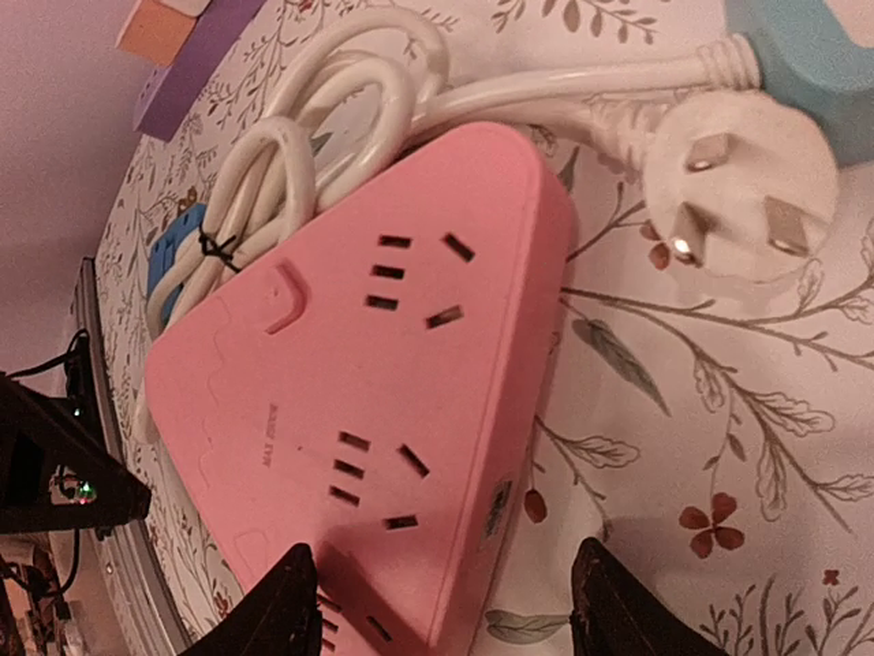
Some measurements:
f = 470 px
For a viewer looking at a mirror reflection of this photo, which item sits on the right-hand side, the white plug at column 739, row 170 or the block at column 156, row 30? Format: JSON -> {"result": "the block"}
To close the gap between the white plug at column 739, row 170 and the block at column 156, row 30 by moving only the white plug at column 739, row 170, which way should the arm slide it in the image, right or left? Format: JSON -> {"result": "left"}
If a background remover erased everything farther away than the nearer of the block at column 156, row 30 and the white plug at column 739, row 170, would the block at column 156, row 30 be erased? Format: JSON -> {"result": "yes"}
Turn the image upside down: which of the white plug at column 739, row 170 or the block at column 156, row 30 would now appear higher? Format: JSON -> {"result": "the white plug"}
